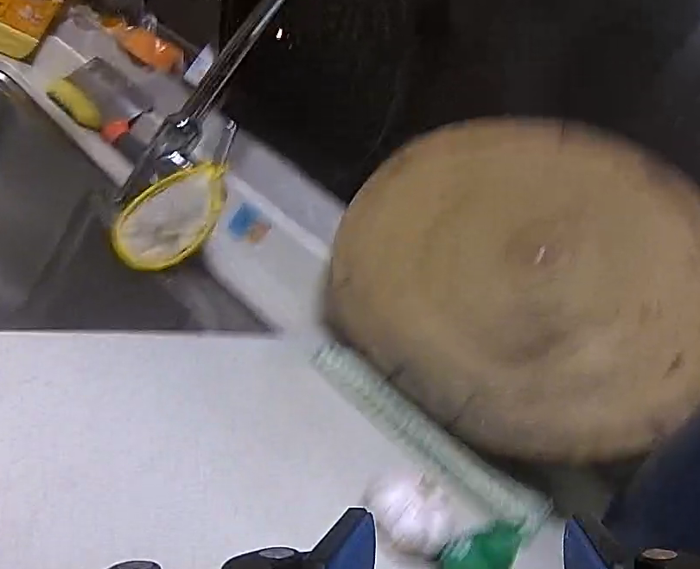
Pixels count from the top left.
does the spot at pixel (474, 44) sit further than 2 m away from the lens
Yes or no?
no
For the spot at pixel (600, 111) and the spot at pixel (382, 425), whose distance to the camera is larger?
the spot at pixel (600, 111)
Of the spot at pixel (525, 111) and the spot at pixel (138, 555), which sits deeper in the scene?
the spot at pixel (525, 111)
